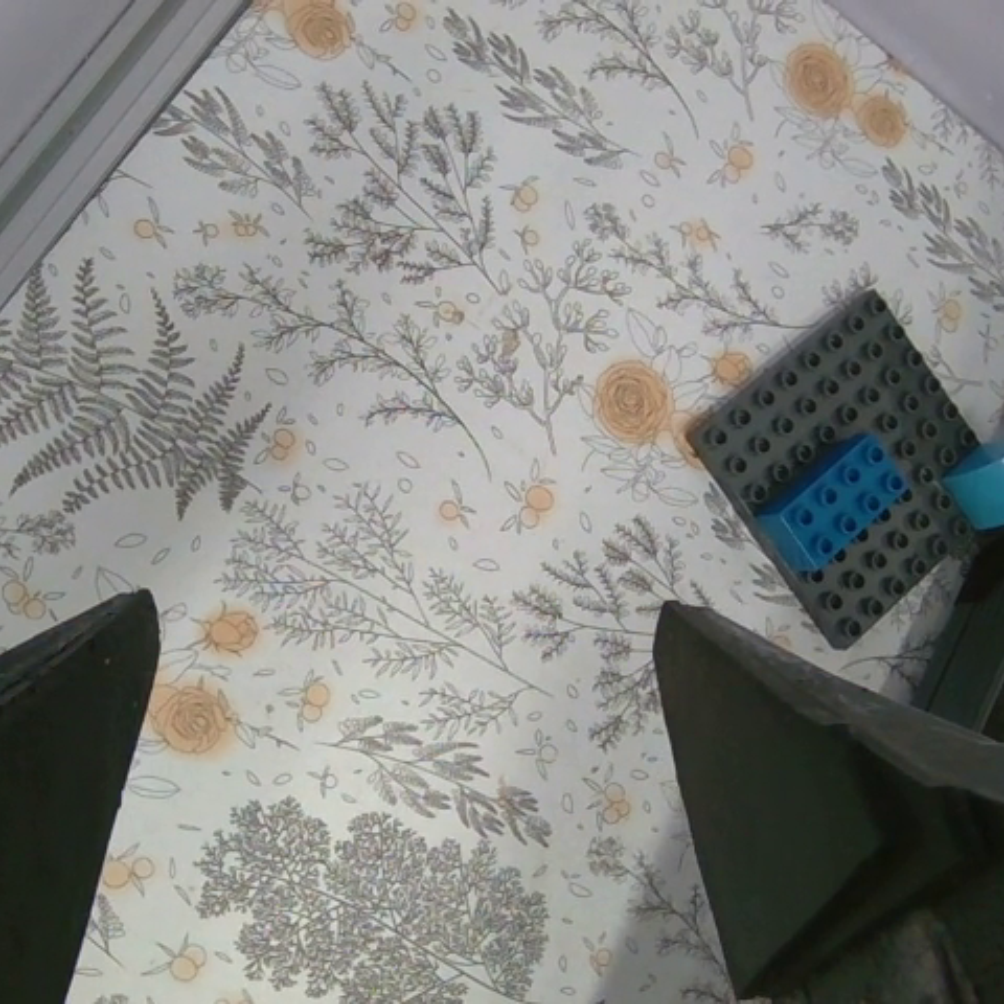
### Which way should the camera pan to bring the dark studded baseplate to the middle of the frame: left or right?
right

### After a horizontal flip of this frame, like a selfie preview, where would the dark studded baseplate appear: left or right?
left

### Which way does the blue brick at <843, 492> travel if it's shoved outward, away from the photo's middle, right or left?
right

